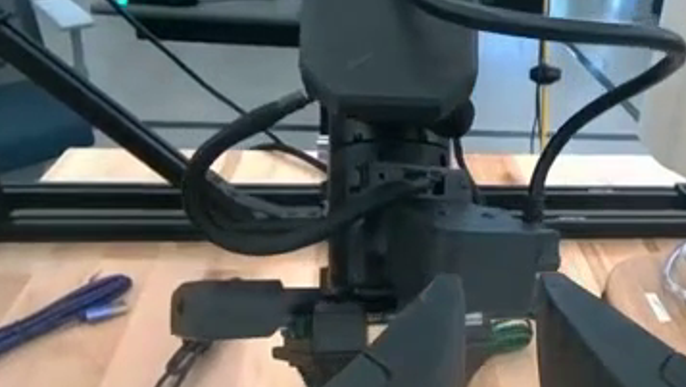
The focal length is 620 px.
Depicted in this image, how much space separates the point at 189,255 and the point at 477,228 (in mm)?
411

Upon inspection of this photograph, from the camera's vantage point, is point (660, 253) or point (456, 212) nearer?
point (456, 212)

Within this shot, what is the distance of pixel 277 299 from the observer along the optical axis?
9.46 inches

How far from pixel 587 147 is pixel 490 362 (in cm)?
247.5

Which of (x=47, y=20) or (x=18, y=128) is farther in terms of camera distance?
(x=47, y=20)

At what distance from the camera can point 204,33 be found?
1085mm

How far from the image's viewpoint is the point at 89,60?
3520 mm

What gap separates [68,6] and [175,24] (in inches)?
40.29

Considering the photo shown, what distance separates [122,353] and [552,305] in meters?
0.45

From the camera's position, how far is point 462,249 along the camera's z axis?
216mm

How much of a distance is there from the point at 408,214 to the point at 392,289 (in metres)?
0.03

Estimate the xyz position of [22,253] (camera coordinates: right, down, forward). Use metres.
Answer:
(-0.275, 0.052, 0.594)

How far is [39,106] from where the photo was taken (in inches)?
71.08

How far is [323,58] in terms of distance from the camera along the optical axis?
20.5 cm

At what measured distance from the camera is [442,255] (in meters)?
0.22

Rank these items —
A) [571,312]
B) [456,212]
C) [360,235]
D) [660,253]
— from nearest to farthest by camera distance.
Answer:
[571,312]
[456,212]
[360,235]
[660,253]

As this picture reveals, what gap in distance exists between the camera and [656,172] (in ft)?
2.29

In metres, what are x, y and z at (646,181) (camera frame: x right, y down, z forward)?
(0.350, -0.013, 0.674)

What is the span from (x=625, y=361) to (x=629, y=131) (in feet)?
10.29

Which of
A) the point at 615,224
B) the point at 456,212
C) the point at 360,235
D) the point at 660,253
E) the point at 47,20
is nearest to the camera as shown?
the point at 456,212

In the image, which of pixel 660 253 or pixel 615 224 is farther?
pixel 615 224

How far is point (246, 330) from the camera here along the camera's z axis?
235mm

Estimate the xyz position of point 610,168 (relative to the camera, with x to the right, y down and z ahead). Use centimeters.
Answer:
(32.1, -3.0, 71.0)
